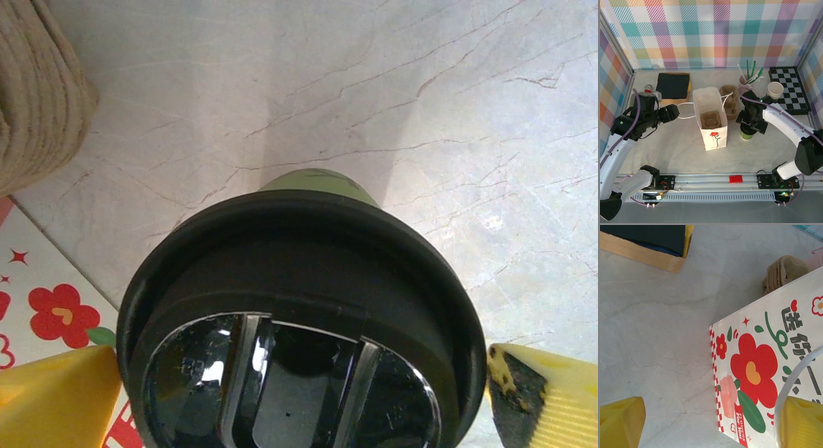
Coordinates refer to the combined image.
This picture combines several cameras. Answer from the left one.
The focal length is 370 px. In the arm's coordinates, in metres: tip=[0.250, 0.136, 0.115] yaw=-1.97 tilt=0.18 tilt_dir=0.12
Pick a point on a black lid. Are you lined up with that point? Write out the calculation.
Black lid: pixel (299, 280)
Going straight down, the gripper lands at: (300, 363)
Error right in the image: about 0.001 m
Error up in the image: about 0.032 m
Image right, in the arm's axes = (cos(yaw), sin(yaw)) = (cos(-1.97), sin(-1.97)) = (-0.389, -0.921)
Image up, in the arm's axes = (-sin(yaw), cos(yaw)) = (0.921, -0.389)
Move = error right * image right + error up * image up = 0.001 * (-0.389, -0.921) + 0.032 * (0.921, -0.389) = (0.029, -0.013) m
Goal = tip + move = (0.250, 0.136) + (0.029, -0.013) = (0.279, 0.123) m
Length of the move = sqrt(0.029^2 + (-0.013)^2) = 0.032 m
Lined up (within 0.02 m)? 0.032 >= 0.02, so no
